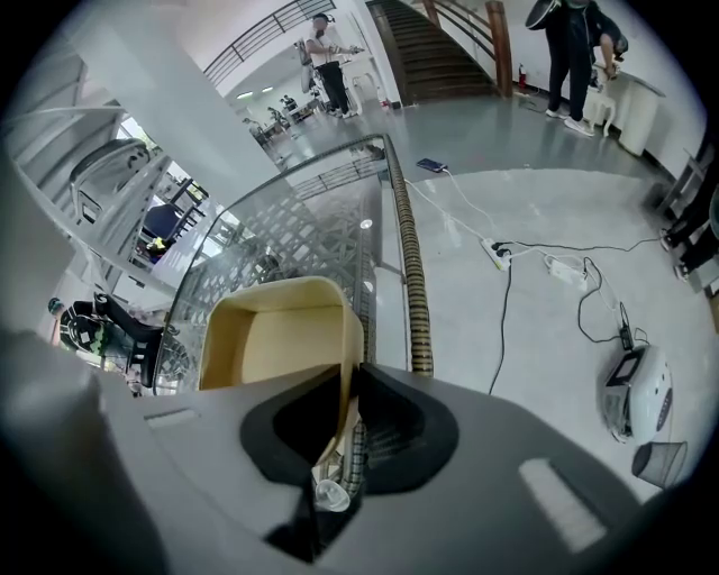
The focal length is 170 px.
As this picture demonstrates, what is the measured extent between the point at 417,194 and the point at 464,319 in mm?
592

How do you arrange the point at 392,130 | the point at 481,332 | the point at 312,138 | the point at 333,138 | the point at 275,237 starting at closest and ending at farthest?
the point at 275,237 → the point at 481,332 → the point at 392,130 → the point at 333,138 → the point at 312,138

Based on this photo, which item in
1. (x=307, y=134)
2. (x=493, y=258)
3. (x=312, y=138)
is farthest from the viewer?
(x=307, y=134)

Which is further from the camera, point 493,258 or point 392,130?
point 392,130

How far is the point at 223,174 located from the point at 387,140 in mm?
645

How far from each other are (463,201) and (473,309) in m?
0.507

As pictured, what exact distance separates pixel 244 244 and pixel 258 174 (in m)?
0.523

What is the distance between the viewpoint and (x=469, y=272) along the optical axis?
671 mm

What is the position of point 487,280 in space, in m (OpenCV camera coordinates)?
(0.556, -0.018, 0.627)

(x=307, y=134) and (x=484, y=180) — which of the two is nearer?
(x=484, y=180)

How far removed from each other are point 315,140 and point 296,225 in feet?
7.564

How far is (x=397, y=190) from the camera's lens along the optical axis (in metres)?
0.181

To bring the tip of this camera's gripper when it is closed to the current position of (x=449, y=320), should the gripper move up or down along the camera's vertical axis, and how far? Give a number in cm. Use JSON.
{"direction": "down", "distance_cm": 9.2}

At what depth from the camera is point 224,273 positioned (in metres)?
0.300

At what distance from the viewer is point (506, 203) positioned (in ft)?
2.117

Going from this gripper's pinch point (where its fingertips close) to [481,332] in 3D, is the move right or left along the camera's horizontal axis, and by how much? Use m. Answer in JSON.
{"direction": "right", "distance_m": 0.485}

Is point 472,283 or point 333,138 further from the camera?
point 333,138

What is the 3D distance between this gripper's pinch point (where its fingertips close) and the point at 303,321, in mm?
61

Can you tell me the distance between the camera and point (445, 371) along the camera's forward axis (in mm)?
551

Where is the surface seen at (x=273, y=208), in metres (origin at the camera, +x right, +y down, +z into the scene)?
(-0.183, -0.167, 0.336)

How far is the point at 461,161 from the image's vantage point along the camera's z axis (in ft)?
2.170

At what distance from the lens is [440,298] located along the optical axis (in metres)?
0.674

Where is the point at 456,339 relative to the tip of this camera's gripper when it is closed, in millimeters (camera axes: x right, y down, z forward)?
(390, 160, 478)

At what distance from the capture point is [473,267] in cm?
67.0

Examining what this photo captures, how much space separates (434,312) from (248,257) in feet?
2.166

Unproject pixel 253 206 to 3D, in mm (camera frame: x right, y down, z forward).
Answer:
(-276, -209, 392)

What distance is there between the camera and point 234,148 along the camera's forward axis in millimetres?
476
